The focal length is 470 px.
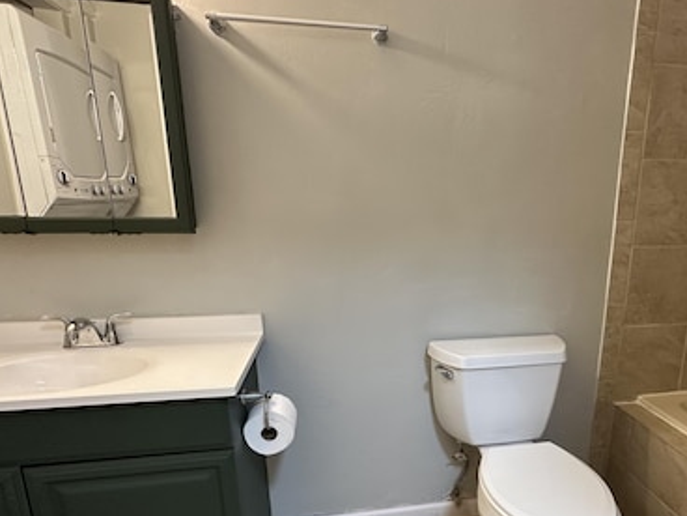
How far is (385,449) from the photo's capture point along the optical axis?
167cm

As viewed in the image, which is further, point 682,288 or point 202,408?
point 682,288

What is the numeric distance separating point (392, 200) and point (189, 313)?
73 cm

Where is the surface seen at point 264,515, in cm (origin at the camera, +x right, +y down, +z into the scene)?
(-25, 86, 155)

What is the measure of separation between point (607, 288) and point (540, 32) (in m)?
0.88

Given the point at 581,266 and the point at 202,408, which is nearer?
the point at 202,408

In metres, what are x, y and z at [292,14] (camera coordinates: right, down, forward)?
(-0.12, -0.67, 1.50)

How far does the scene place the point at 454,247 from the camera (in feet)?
5.17

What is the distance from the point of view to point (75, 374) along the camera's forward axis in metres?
1.51

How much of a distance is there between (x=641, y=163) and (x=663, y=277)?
423 mm

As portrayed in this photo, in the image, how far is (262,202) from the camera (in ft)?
5.11

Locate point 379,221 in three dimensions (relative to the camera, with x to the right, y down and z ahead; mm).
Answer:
(135, -107, 1565)

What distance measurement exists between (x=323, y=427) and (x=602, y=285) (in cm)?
113

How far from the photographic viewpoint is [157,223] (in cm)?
152

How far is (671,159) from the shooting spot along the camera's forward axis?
4.95 feet

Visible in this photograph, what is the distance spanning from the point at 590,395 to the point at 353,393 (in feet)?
3.00

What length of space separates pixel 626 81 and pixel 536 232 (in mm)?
563

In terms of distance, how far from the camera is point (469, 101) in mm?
1516

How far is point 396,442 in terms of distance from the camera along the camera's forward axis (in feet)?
5.46

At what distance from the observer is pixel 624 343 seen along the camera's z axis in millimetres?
1589
